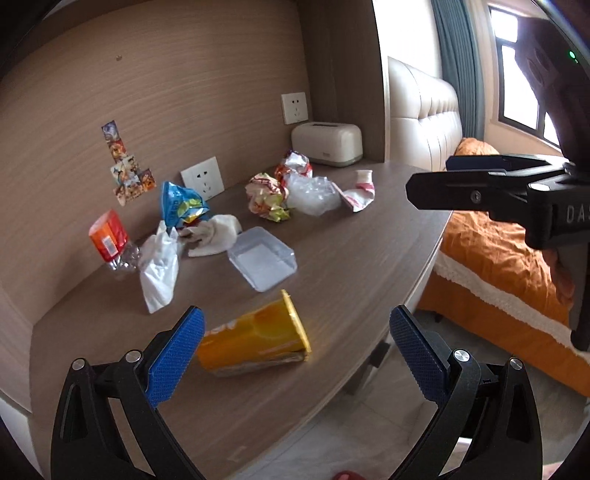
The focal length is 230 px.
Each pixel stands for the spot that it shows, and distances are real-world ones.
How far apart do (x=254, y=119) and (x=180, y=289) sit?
416 mm

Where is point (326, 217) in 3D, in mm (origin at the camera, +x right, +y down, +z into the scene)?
(49, -47, 353)

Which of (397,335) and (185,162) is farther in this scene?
(185,162)

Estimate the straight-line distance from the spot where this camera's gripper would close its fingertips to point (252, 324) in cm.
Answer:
5.5

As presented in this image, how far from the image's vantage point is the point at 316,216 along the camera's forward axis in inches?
14.03

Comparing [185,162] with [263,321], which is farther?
[185,162]

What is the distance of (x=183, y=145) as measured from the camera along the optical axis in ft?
1.265

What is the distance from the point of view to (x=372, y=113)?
460mm

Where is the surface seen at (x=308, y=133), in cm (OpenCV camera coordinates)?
(3.3, -27.9, 51.0)

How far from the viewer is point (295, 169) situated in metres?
0.400

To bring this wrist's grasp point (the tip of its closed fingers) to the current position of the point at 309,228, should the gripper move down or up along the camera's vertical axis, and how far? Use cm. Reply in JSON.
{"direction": "up", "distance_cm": 6.2}

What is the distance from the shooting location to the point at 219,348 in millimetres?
160

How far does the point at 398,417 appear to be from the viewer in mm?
650

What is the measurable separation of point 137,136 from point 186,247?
0.236m

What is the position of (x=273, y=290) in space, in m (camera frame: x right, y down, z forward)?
(-0.025, 0.049, 0.251)

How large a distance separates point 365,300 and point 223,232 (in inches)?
8.53

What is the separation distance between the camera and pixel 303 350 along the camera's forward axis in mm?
163

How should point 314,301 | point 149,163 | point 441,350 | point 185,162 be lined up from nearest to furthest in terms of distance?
point 441,350, point 314,301, point 149,163, point 185,162

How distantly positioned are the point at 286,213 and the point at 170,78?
355 millimetres

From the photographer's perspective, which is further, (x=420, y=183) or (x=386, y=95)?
(x=386, y=95)

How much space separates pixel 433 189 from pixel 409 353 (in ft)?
0.250

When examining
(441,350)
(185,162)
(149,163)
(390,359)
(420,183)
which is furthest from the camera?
(390,359)

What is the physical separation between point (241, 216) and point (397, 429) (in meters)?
0.944

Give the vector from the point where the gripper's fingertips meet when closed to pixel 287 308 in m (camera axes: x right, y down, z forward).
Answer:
(-0.006, 0.011, 0.034)

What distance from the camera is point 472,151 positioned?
116.8 cm

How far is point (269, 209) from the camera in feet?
1.097

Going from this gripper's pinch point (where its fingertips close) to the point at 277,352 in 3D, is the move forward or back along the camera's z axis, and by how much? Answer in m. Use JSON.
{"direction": "forward", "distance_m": 0.030}
